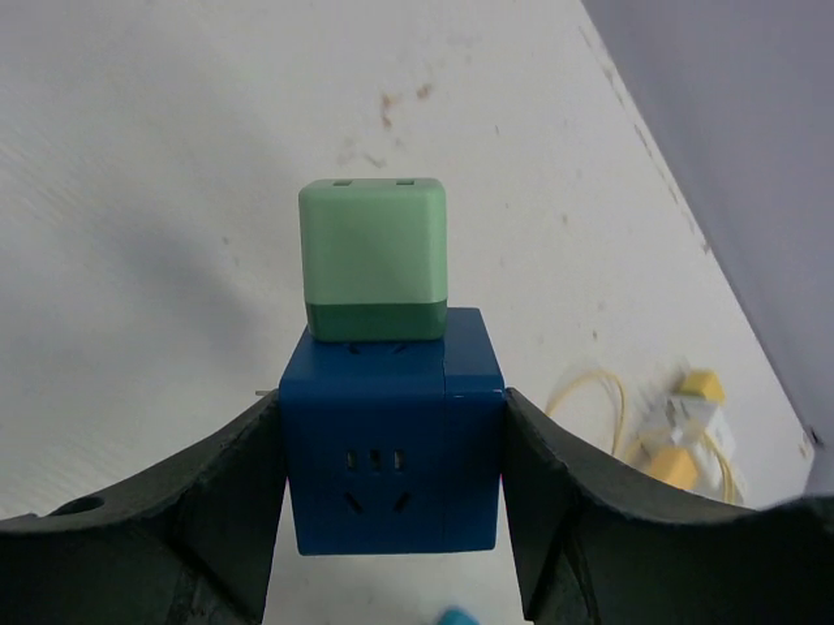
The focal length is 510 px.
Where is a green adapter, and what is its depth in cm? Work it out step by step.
Pixel: (372, 233)
Edge pixels: (371, 180), (375, 340)
Apparent size = sqrt((375 - 371)**2 + (340 - 180)**2) = 160 px
Physical size ~ 4.4 cm
Distance from the camera = focal length * physical size / apparent size = 510 * 4.4 / 160 = 14.0 cm
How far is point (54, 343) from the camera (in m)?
0.234
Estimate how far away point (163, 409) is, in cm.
26.0
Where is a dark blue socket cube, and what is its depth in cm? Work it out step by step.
Pixel: (392, 426)
Edge pixels: (286, 449), (501, 425)
Apparent size = sqrt((501 - 286)**2 + (449 - 425)**2) = 216 px
Physical size ~ 5.5 cm
Distance from the camera = focal length * physical size / apparent size = 510 * 5.5 / 216 = 13.0 cm
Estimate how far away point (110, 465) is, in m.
0.247
